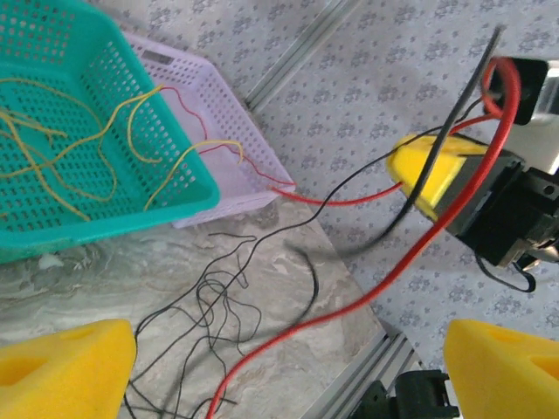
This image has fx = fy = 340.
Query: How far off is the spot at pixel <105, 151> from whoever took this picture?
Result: 0.477 m.
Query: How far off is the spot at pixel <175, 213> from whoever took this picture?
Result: 0.363 m.
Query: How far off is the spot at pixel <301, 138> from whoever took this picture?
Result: 0.930 m.
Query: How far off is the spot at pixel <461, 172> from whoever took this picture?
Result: 0.204 m.
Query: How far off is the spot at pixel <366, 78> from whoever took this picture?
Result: 0.821 m.
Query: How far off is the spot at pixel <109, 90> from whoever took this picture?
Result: 0.495 m.
